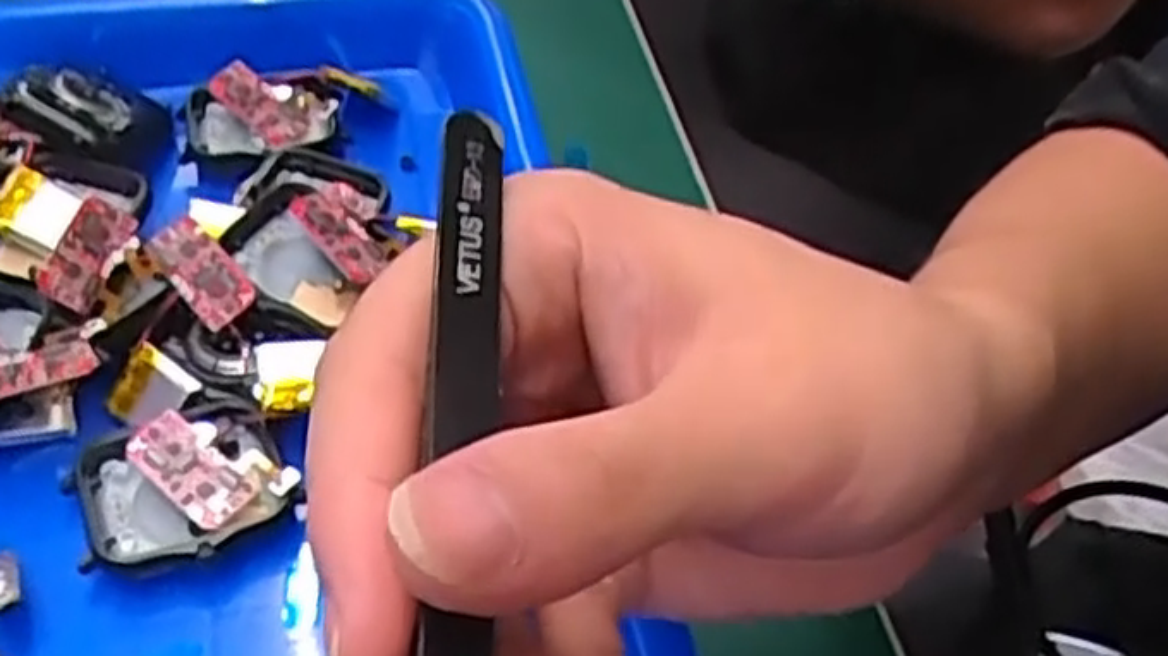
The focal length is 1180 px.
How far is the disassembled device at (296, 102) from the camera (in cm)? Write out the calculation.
Edge pixels: (188, 101), (380, 101)
Actual span ≈ 5.8 cm
Apparent span = 380 - 188 = 192 px
Distance from the camera = focal length × actual span / apparent span = 1180 × 5.8 / 192 = 35.6 cm
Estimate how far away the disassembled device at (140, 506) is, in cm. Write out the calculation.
Edge pixels: (86, 538), (299, 469)
Actual span ≈ 5.0 cm
Apparent span = √((299 - 86)² + (538 - 469)²) = 224 px
Distance from the camera = focal length × actual span / apparent span = 1180 × 5.0 / 224 = 26.3 cm
